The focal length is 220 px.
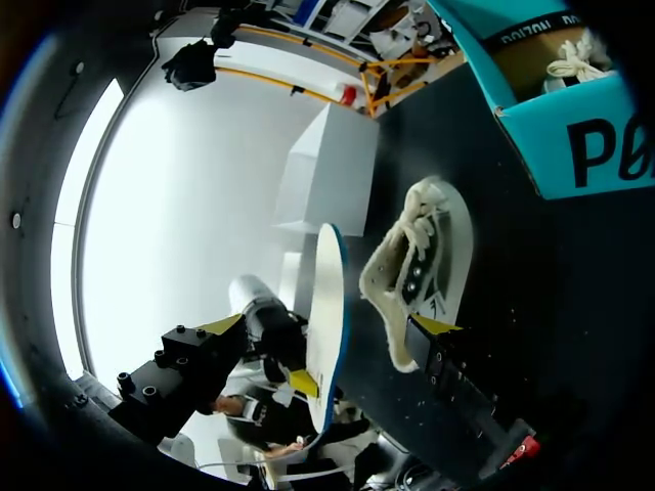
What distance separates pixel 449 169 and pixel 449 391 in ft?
1.03

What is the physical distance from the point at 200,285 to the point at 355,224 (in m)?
1.42

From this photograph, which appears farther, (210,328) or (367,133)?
(367,133)

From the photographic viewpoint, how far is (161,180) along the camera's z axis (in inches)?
49.37

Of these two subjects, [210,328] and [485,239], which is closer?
[210,328]

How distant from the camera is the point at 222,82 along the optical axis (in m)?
1.40

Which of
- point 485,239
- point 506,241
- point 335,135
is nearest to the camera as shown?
point 506,241

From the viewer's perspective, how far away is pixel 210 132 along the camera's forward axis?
140.2cm

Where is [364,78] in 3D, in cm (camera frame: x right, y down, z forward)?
(33.4, -149.4, 152.8)

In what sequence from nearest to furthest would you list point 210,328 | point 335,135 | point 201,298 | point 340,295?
point 210,328 < point 340,295 < point 335,135 < point 201,298

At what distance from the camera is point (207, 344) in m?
0.07

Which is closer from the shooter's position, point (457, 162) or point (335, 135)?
point (457, 162)

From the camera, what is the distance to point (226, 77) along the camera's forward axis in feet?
4.63

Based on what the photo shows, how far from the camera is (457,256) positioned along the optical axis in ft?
0.74

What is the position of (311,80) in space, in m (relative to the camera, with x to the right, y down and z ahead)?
(-0.165, -1.638, 1.728)

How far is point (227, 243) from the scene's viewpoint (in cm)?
148.6

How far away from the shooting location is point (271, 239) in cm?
161.2

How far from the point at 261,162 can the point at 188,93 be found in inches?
41.03

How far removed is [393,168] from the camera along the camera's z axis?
41.2 centimetres

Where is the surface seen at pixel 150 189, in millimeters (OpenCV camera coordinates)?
(-1365, -409, 1218)

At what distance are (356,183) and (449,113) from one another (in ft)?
0.82

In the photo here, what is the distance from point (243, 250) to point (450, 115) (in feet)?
5.03

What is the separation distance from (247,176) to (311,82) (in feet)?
4.03
